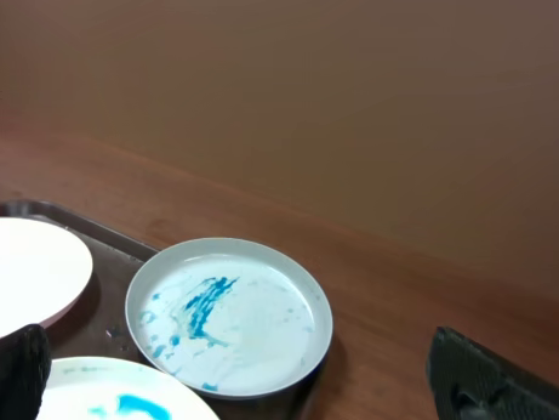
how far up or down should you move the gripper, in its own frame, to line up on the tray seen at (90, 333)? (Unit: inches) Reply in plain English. The up/down move of the end effector in its own frame that lines it up with the tray seen at (90, 333) is 6.6 inches down.
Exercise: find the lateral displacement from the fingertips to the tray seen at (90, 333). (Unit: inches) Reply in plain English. The lateral shift required before the jaws line up with the tray seen at (90, 333) is 5.0 inches to the left.
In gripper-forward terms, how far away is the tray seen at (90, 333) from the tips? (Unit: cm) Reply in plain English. The axial distance from the jaws to the tray seen at (90, 333) is 18.1 centimeters.
